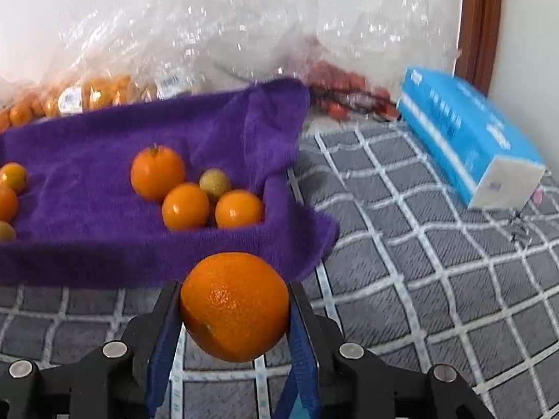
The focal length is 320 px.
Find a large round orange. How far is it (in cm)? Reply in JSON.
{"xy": [234, 299], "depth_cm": 9.7}
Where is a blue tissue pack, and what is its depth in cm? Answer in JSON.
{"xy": [493, 166], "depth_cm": 17.5}
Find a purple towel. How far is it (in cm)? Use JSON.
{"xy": [84, 229], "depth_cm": 23.1}
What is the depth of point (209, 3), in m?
0.303
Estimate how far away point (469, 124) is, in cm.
19.8
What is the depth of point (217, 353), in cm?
10.0
